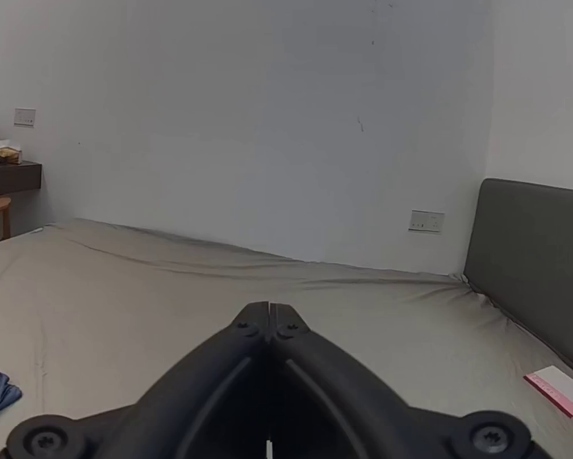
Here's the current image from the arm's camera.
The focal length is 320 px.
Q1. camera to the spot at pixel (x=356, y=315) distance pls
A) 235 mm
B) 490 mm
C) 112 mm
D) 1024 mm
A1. D

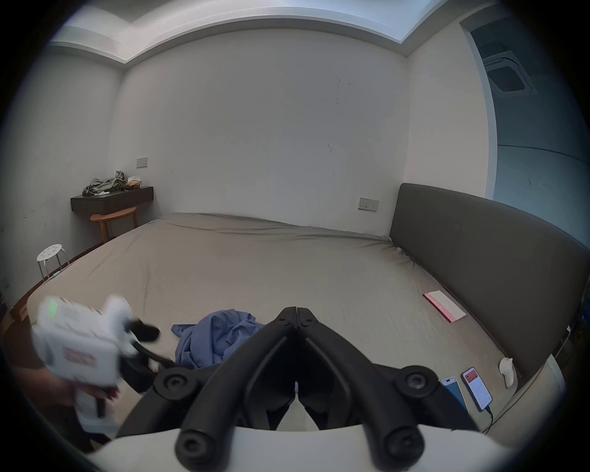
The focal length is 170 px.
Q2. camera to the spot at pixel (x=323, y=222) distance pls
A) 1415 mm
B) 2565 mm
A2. A

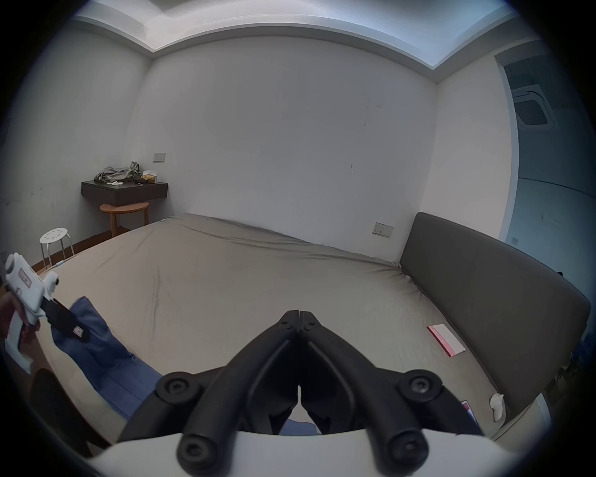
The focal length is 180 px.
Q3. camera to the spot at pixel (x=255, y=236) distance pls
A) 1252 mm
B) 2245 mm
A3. A

